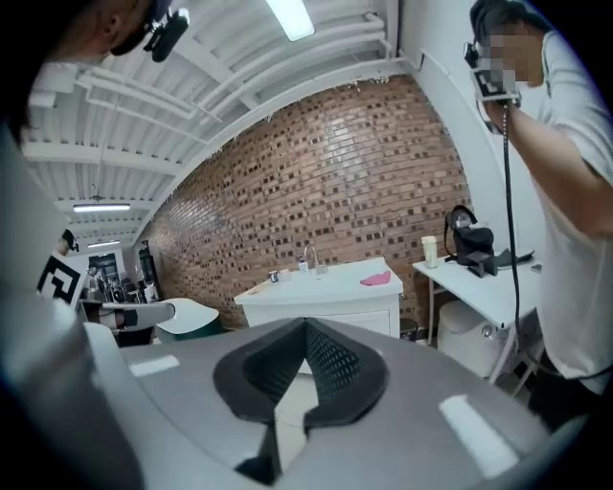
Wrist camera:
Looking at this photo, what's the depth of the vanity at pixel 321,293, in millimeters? About 723 millimeters.
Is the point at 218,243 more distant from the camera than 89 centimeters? Yes.
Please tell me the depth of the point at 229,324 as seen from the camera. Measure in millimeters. About 1700 millimeters.
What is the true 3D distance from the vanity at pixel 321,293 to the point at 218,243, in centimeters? About 143 centimeters.
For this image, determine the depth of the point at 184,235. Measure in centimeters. About 181 centimeters.
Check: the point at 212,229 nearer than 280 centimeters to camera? Yes.
